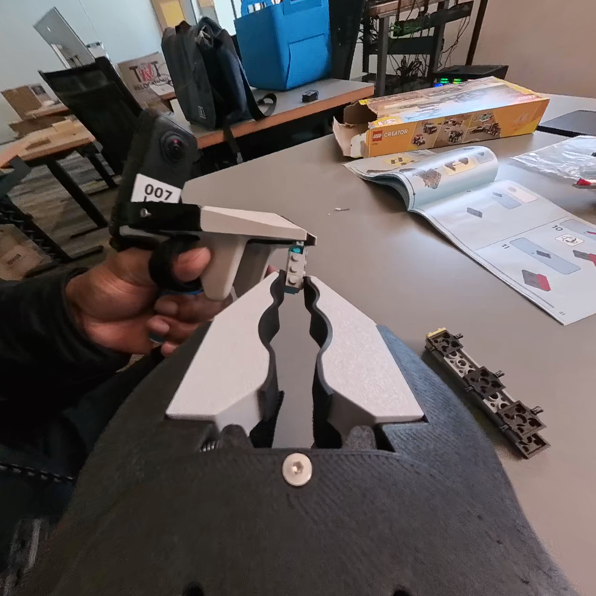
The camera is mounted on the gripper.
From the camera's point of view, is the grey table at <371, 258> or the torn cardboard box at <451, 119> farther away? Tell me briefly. I'd go with the torn cardboard box.
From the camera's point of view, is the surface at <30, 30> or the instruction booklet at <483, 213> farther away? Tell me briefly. I'd go with the surface at <30, 30>.
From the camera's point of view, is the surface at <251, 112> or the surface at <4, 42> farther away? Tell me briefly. I'd go with the surface at <4, 42>.
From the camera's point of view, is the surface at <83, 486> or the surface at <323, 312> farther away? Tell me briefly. I'd go with the surface at <323, 312>.
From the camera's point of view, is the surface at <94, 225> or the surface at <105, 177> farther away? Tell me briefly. I'd go with the surface at <105, 177>.
